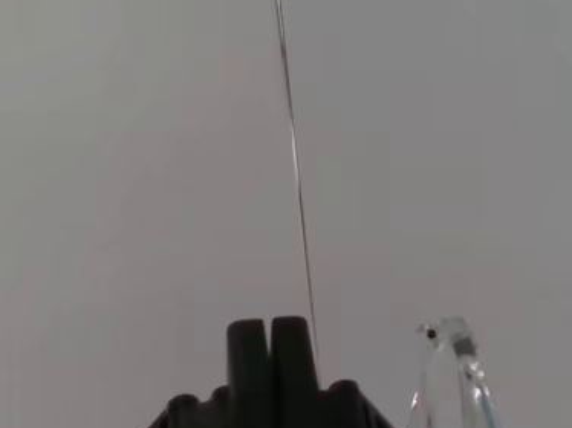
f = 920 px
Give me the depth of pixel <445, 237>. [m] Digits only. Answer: 0.776
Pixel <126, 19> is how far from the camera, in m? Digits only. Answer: 0.813
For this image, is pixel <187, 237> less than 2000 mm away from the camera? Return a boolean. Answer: True
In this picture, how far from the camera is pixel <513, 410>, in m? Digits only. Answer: 0.746
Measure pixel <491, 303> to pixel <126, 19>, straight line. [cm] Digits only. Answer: 39.8
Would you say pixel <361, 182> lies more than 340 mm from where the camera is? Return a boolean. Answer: True
